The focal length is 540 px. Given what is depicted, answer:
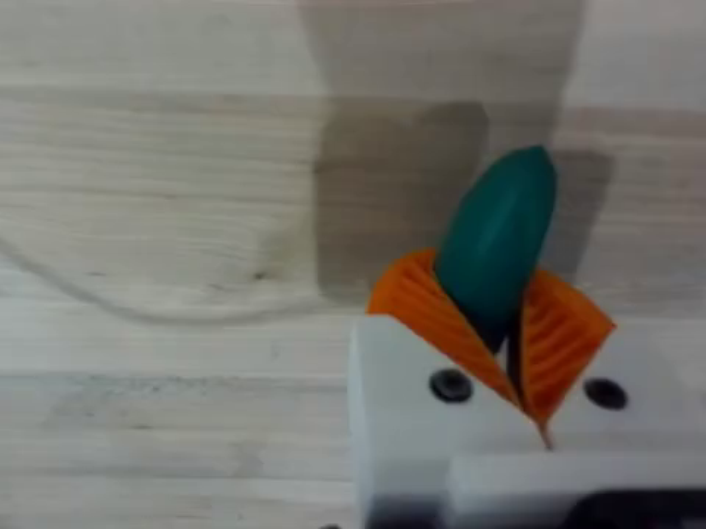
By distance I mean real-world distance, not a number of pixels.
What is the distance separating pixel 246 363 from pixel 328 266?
6.4 centimetres

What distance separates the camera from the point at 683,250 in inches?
8.23

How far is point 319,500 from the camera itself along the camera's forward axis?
288 mm

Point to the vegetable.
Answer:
(496,241)

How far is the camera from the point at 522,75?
0.173 metres

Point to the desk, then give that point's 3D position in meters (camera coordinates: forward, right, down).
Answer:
[91,175], at (0.189, -0.093, -0.032)

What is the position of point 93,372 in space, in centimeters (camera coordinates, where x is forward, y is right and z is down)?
(24.0, -11.8, 4.9)

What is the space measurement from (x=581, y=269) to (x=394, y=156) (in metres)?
0.089

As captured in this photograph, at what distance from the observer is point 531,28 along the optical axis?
165 millimetres

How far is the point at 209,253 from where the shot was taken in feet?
0.679

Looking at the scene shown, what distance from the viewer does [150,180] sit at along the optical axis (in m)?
0.190

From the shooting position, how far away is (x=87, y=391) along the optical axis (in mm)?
246

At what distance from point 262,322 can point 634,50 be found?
6.48 inches

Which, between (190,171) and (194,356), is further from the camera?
(194,356)

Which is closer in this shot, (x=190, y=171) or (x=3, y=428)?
(x=190, y=171)

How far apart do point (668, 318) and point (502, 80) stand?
0.421 feet

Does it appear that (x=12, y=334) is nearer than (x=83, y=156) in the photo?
No

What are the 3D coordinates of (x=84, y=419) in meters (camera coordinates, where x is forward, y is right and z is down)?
(0.256, -0.130, 0.075)

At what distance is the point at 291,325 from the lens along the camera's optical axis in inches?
8.90
